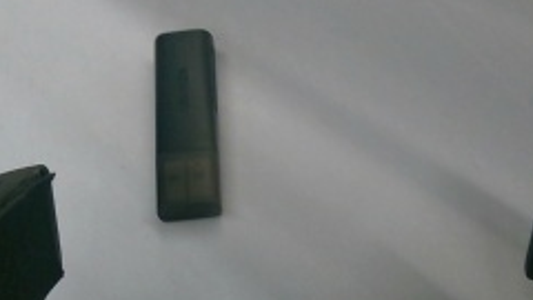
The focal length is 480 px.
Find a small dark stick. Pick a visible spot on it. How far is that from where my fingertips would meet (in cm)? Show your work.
Where the fingertips would meet: pixel (290, 196), depth: about 11.2 cm
Small dark stick: pixel (187, 121), depth: about 13.0 cm
Ahead = object depth - fingertip depth = 13.0 - 11.2 = 1.8 cm
Right of the fingertips: about -2.6 cm
Down from the fingertips: about -1.9 cm
Distance = sqrt(ahead^2 + right^2 + down^2) = sqrt(1.8^2 + (-2.6)^2 + (-1.9)^2) = 3.7 cm
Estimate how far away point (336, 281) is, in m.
0.113
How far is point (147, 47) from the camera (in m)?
0.159
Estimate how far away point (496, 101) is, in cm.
14.0
